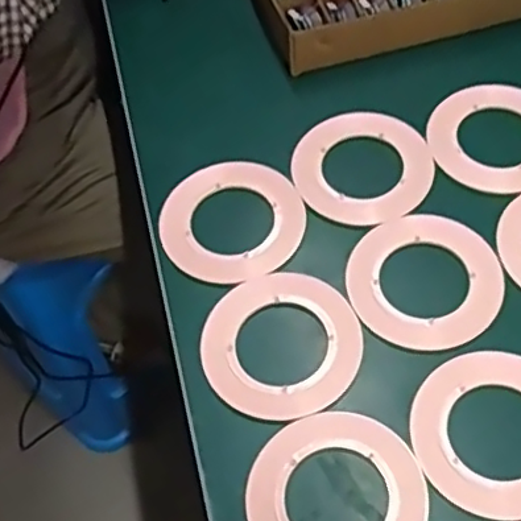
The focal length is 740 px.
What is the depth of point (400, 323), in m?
0.491
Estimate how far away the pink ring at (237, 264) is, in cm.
52.2
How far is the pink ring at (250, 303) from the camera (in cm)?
47.6
